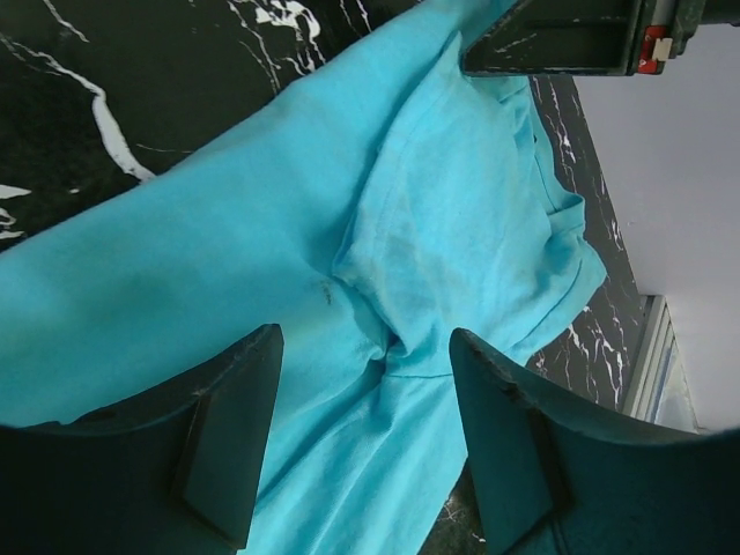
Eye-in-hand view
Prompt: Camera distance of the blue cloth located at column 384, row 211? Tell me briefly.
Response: 19.9 centimetres or so.

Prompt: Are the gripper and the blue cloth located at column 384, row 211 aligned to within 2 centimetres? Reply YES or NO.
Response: YES

